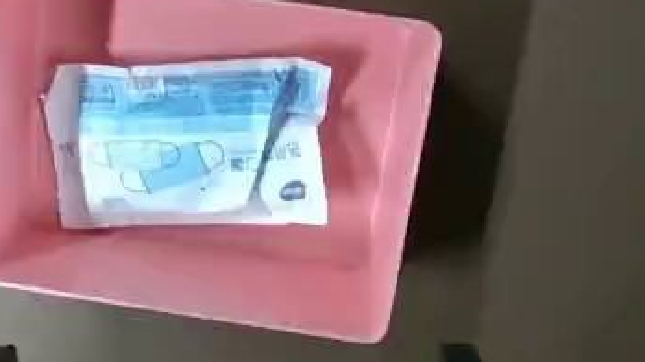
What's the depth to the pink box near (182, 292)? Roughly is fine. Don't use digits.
fifty-five centimetres

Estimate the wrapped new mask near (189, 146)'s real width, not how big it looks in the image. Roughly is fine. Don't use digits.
fourteen centimetres

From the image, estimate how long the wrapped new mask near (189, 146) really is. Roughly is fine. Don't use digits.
twenty-two centimetres

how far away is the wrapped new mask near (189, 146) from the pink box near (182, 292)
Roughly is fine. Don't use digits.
twelve centimetres

